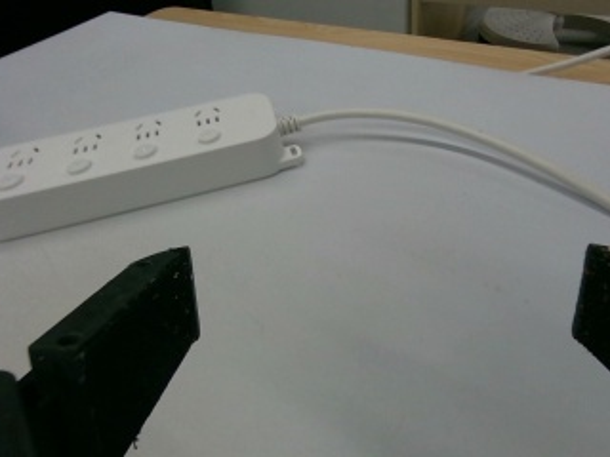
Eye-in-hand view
Operator: What distance is there between the strip at pixel (121, 162) and the spot at pixel (548, 174)? I need it in cm. Round it.
Robot: 27 cm
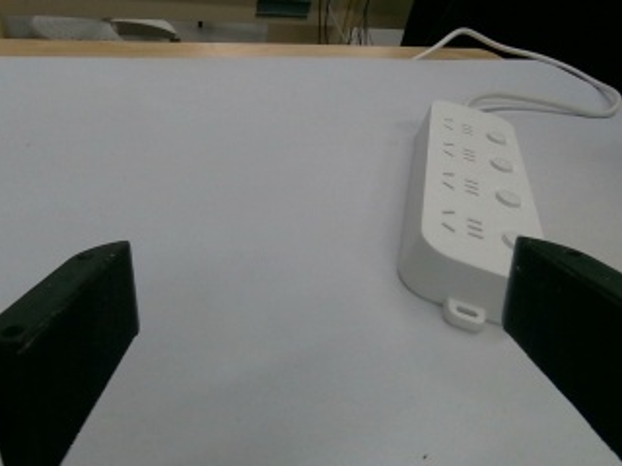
Operator: What distance is there between the strip at pixel (465, 195) and the spot at pixel (158, 210)? I need it in cm. Round it.
Robot: 17 cm
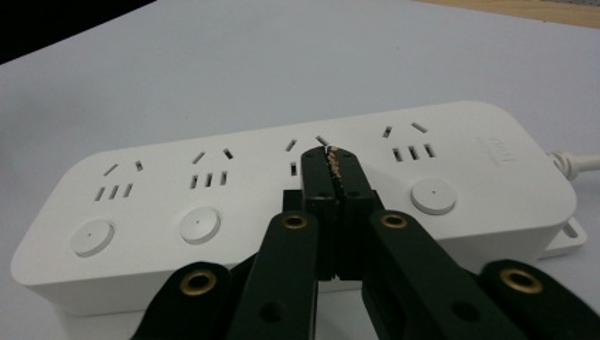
Operator: What distance is there between the spot at pixel (278, 153) and the strip at pixel (262, 193)? I need it in cm. Round it.
Robot: 2 cm
